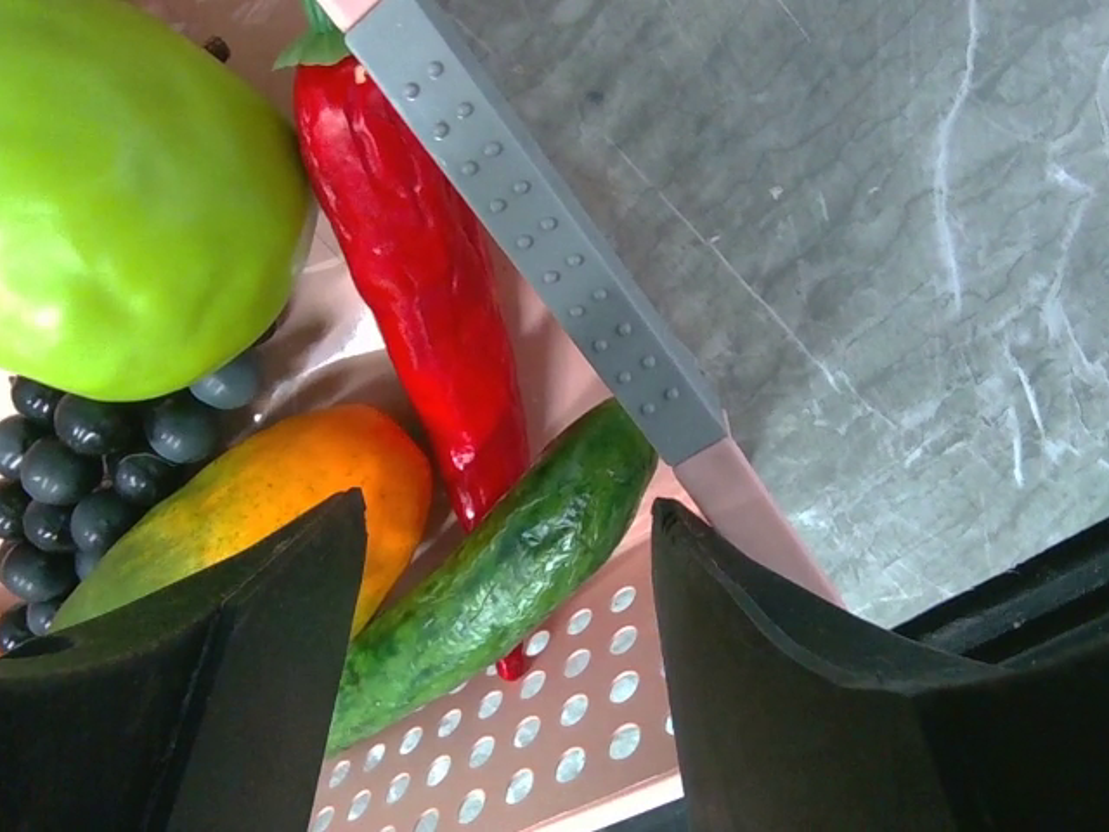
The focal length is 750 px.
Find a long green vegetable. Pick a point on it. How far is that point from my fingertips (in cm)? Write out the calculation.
Where the fingertips would meet: at (504, 507), depth: about 14.9 cm
Long green vegetable: at (522, 564), depth: about 18.4 cm
Ahead = object depth - fingertip depth = 18.4 - 14.9 = 3.5 cm
Right of the fingertips: about 0.3 cm
Down from the fingertips: about 1.8 cm
Distance = sqrt(ahead^2 + right^2 + down^2) = sqrt(3.5^2 + 0.3^2 + 1.8^2) = 3.9 cm
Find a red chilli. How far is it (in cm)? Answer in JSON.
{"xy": [418, 278], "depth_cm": 16.4}
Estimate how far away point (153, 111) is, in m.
0.123
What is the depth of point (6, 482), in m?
0.207
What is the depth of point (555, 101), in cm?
17.7
